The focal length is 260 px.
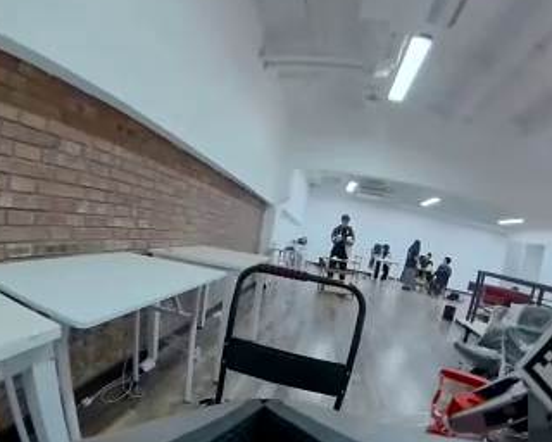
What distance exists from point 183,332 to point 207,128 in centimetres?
159.0

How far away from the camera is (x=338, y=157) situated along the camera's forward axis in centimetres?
410.3

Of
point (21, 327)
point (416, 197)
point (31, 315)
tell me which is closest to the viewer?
point (21, 327)

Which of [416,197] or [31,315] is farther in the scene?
[416,197]

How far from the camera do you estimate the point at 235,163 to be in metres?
2.341

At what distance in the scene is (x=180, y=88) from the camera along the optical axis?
1376 millimetres

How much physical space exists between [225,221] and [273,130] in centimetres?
155.5

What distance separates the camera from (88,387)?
3.096ft

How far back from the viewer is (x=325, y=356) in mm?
1995

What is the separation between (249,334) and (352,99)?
12.330ft

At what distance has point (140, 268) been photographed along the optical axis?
0.941 metres

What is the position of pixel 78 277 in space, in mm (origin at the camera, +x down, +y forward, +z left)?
(149, 661, 607)

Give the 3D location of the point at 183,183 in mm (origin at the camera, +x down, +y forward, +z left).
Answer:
(-275, 1790, 641)

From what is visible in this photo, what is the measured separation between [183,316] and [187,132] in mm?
1064

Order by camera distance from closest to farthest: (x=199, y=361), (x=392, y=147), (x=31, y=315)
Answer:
(x=31, y=315) → (x=199, y=361) → (x=392, y=147)

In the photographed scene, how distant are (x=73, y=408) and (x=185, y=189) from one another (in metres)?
1.554

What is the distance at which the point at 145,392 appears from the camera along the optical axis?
1102 mm

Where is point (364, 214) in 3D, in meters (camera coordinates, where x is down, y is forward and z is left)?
(-0.154, 5.265, -1.802)

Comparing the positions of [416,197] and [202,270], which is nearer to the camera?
[202,270]

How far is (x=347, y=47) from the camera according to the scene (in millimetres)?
2884

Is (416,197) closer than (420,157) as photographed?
No

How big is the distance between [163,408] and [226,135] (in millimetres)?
1944

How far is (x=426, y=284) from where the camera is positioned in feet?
15.637
